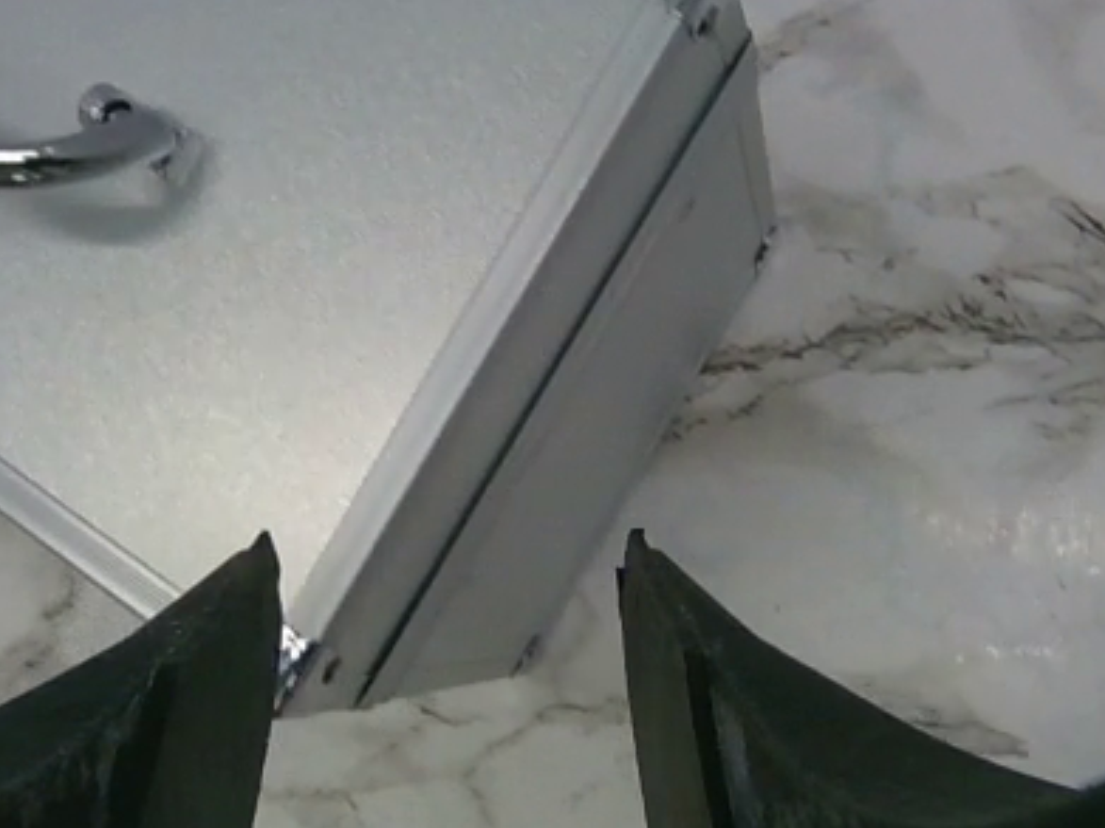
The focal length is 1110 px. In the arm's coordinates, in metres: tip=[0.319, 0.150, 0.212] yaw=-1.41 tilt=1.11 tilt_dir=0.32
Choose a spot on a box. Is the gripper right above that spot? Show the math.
Box: at (368, 284)
Spot straight below the gripper: (671, 629)
Error right in the picture ≈ -0.028 m
Error up in the picture ≈ 0.057 m
Picture right, in the arm's axes = (cos(yaw), sin(yaw)) = (cos(-1.41), sin(-1.41)) = (0.160, -0.987)
Picture up, in the arm's axes = (-sin(yaw), cos(yaw)) = (0.987, 0.160)
Move = error right × picture right + error up × picture up = -0.028 × (0.160, -0.987) + 0.057 × (0.987, 0.160) = (0.052, 0.037) m
Target = tip + move = (0.319, 0.150) + (0.052, 0.037) = (0.371, 0.187) m
Length of the move = √(0.052² + 0.037²) = 0.064 m
Lined up (within 0.02 m)? 0.064 ≥ 0.02, so no
